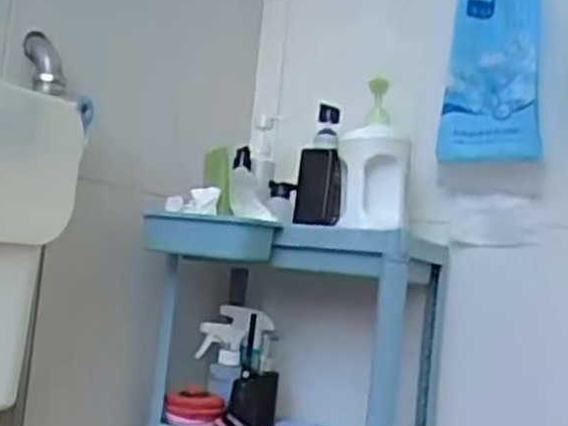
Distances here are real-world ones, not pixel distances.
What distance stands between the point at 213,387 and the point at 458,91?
0.587 m

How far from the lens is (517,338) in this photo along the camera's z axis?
1.190m

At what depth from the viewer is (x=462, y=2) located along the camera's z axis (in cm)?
127.9

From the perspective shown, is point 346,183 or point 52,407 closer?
point 52,407

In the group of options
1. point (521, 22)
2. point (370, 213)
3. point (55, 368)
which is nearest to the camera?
point (55, 368)

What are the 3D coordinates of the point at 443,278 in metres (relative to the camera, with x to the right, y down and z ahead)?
(0.241, 0.099, 1.229)

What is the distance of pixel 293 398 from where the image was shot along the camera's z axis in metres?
1.265

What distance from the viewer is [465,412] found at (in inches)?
46.32

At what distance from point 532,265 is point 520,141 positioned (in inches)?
7.19

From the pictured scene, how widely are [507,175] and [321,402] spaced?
462 mm

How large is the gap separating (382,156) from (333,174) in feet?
0.295

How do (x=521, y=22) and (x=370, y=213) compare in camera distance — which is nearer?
(x=370, y=213)

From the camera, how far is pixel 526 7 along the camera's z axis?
1.271m

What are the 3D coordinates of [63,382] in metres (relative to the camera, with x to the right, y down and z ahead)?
(-0.284, 0.219, 1.002)

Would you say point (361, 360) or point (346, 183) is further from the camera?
point (361, 360)

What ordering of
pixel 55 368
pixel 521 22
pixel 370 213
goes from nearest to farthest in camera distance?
pixel 55 368 < pixel 370 213 < pixel 521 22

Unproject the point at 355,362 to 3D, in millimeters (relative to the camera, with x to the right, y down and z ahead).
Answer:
(115, 241, 1293)

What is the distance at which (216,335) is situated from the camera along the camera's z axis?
1.229 meters

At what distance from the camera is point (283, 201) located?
1.217 meters

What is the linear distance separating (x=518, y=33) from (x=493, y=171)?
9.19 inches

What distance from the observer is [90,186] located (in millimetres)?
1118

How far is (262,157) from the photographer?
1.253 m

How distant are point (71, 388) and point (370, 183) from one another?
500 millimetres
